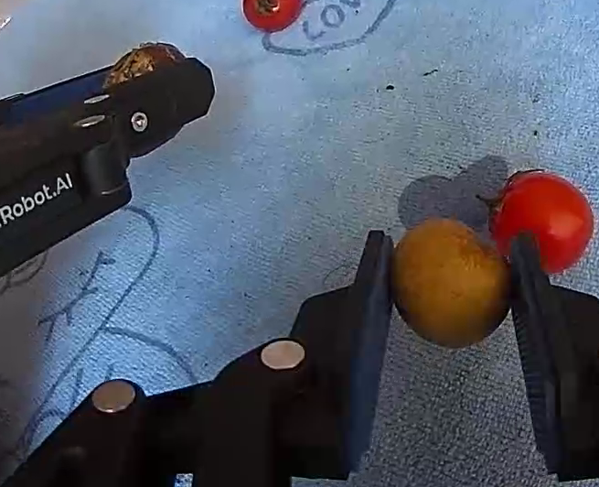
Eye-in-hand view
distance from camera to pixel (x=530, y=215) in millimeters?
134
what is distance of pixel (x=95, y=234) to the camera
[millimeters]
224
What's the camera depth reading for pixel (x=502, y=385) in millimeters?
136
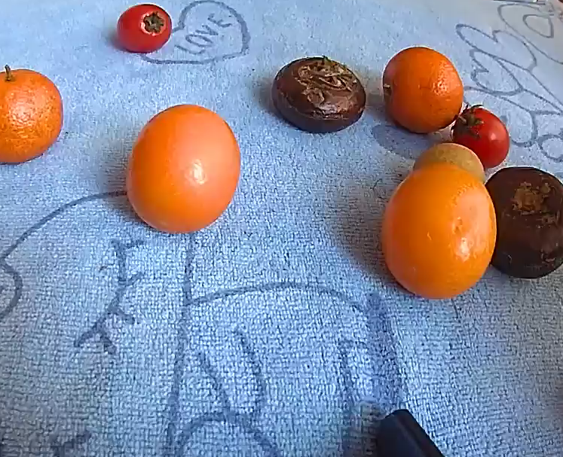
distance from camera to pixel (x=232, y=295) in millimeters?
136
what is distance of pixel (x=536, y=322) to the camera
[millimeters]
148
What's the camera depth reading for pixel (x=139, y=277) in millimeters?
136
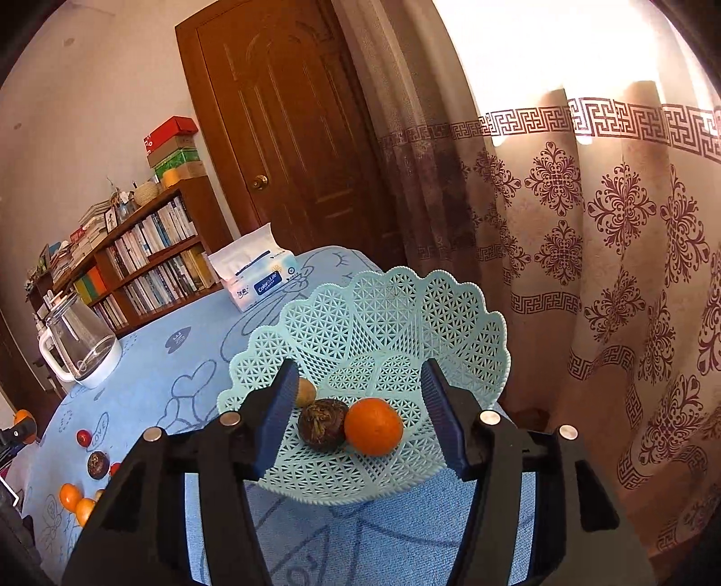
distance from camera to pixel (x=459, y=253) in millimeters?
892
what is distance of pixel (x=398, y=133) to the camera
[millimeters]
773
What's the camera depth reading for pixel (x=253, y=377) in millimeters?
224
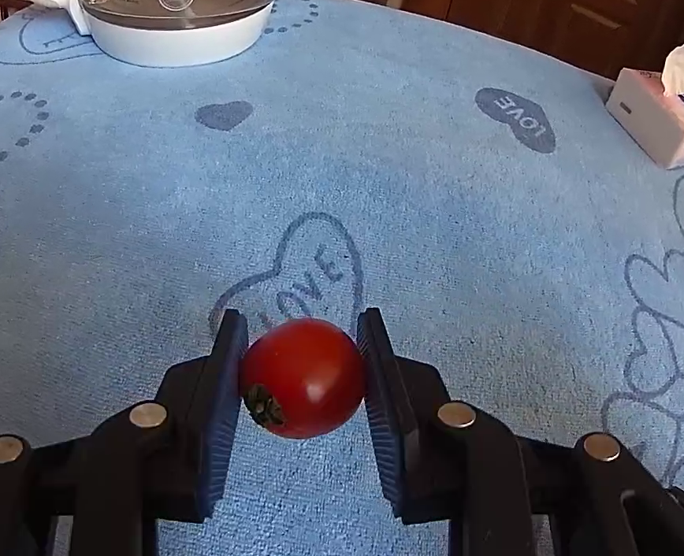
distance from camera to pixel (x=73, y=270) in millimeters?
182
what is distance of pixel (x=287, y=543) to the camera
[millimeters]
143
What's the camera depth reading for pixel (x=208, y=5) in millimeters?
267
